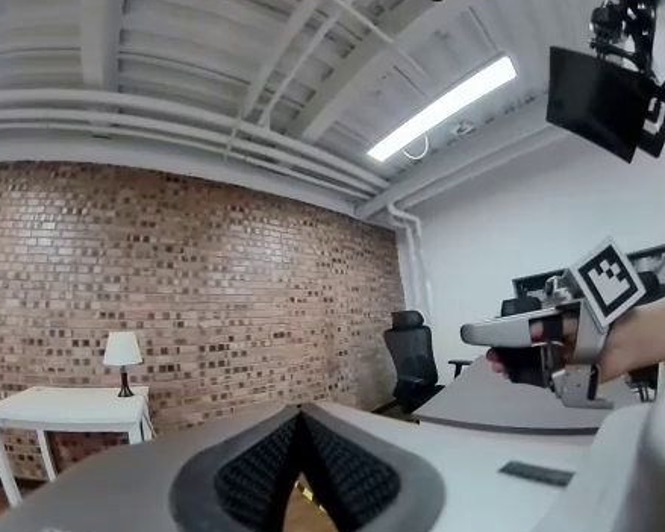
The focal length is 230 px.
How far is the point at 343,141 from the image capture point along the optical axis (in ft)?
7.233

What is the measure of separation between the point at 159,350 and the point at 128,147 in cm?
153.9

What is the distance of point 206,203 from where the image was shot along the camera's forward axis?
1.573 m

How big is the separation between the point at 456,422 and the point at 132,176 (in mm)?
2274

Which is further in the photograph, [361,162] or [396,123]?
[361,162]

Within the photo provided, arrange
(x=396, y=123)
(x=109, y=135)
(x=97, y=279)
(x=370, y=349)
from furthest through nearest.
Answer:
(x=370, y=349), (x=396, y=123), (x=109, y=135), (x=97, y=279)

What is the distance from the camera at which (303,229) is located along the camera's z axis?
2.141m

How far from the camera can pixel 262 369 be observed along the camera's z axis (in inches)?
60.83

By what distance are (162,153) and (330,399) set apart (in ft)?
8.294

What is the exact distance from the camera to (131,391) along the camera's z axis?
0.790 metres

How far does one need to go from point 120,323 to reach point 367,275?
7.606ft

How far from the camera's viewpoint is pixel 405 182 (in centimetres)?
236.2

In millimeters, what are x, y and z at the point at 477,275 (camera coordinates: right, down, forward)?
(1552, 67, 2321)

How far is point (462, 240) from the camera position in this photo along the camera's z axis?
247.6 centimetres

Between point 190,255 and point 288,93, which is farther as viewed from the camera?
point 288,93

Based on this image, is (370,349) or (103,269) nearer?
(103,269)

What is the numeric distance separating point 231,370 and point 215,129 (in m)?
1.931

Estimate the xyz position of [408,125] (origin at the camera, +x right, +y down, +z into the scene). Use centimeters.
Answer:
(52.7, -93.8, 143.5)

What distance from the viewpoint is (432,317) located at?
248.2 centimetres

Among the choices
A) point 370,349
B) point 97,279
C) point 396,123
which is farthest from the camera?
point 370,349

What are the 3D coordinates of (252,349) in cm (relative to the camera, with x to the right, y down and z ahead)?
(-58.0, 61.5, 153.3)

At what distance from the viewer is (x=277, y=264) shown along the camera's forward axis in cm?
186.2

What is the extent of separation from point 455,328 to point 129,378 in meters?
2.970
